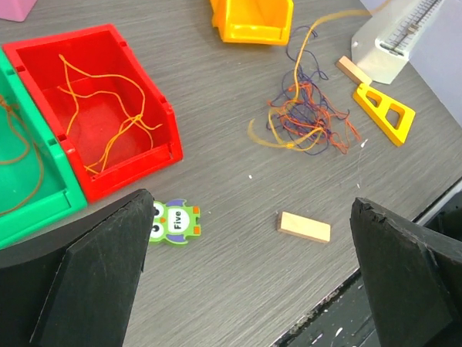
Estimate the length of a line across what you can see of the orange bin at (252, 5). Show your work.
True span ≈ 13.3 cm
Edges: (213, 10), (292, 10)
Apparent span = 292 - 213 = 79 px
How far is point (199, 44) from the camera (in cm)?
54.7
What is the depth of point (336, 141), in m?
0.566
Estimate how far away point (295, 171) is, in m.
0.506
